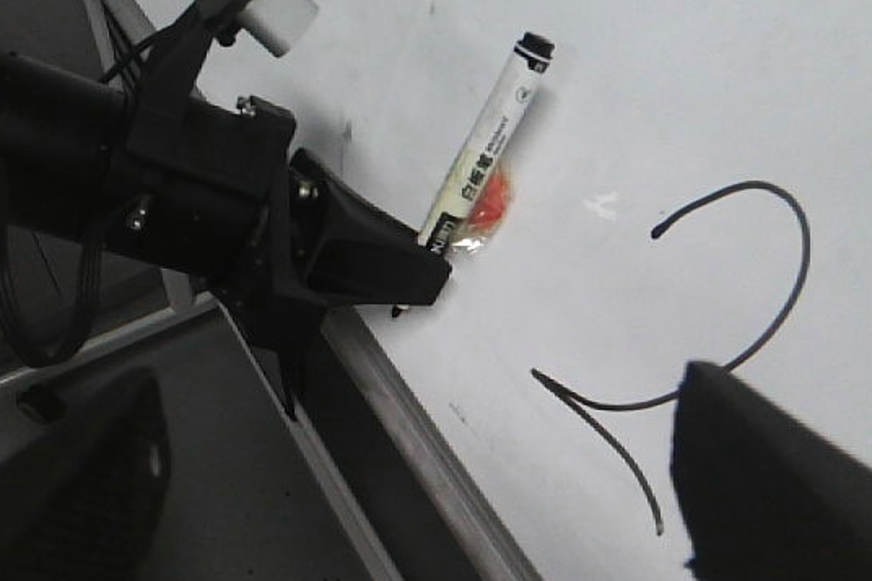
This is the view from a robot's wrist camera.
L/R offset to the marker (centimeters) = 3.5 to the right
the marker observed depth (centimeters) = 31.9
